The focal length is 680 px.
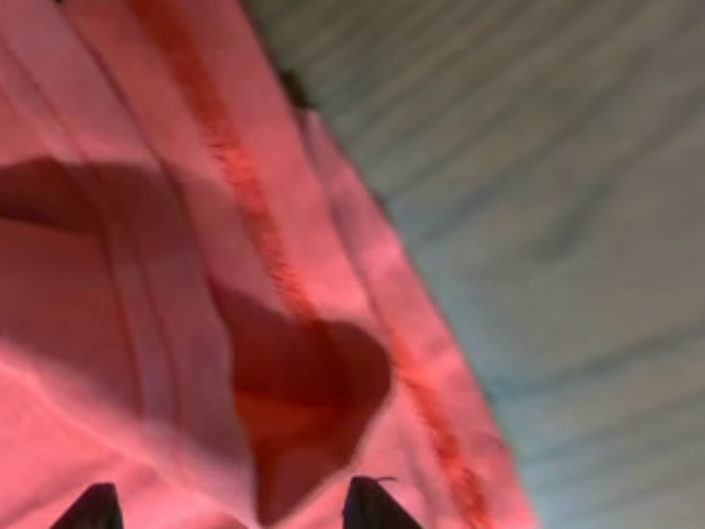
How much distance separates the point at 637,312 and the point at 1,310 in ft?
0.524

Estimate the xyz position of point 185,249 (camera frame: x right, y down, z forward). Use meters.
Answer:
(-0.039, -0.003, 0.155)

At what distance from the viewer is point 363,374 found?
0.177 meters

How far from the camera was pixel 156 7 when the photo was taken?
0.445ft

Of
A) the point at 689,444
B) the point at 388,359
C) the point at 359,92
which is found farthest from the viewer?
the point at 689,444

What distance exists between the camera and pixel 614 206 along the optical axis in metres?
0.177

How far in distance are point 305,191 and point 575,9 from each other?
6.9 cm

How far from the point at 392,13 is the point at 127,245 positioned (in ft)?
0.254

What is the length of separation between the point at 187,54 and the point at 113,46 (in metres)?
0.016

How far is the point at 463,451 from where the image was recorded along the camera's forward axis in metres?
0.196

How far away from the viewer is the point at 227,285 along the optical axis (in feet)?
0.529

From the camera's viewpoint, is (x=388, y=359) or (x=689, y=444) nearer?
(x=388, y=359)

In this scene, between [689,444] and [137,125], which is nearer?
[137,125]

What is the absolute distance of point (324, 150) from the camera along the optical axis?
0.155m

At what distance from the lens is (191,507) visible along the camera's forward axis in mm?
182

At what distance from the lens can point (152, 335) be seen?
15.4cm

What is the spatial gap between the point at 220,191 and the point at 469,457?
105 mm

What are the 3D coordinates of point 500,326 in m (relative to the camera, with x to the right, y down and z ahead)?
(0.037, 0.016, 0.183)

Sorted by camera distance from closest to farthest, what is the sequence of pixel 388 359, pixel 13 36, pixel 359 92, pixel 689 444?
pixel 13 36, pixel 359 92, pixel 388 359, pixel 689 444

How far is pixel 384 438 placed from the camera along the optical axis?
7.38 inches

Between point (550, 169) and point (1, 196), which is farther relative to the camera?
point (550, 169)

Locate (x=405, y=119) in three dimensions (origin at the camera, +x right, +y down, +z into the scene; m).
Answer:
(0.011, -0.032, 0.157)

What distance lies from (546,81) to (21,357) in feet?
0.437
